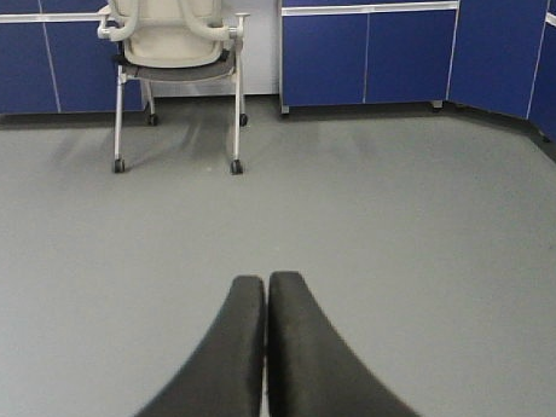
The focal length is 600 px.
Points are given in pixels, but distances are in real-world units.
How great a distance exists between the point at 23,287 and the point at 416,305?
109.3cm

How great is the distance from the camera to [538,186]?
218.9 cm

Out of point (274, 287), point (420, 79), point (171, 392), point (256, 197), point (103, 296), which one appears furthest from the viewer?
point (420, 79)

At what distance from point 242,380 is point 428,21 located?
2721mm

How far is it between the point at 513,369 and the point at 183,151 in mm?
1546

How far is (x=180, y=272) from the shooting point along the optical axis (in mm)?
1764

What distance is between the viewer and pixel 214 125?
275.5 centimetres

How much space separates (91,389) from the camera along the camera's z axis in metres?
1.387

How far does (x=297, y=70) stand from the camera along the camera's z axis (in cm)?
265.2

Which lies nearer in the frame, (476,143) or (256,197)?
(256,197)

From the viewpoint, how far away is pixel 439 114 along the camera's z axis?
2822mm

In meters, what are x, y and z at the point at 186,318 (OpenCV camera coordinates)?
(-0.239, 0.287, 1.592)

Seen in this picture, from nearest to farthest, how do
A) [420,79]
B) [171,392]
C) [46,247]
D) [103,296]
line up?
1. [171,392]
2. [103,296]
3. [46,247]
4. [420,79]

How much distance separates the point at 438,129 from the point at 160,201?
4.233 feet

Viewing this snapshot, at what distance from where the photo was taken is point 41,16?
2.462 m

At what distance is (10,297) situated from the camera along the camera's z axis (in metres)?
1.669

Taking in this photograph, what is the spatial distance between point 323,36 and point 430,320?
145.7cm

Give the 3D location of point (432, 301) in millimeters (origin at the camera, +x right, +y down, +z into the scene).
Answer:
(414, 248, 1643)

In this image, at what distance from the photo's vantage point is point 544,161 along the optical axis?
237.0 cm

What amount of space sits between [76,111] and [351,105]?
1.303 m

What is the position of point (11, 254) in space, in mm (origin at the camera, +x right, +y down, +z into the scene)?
(-822, 141, 1855)

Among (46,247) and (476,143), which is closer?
(46,247)

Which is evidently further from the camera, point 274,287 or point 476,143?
point 476,143
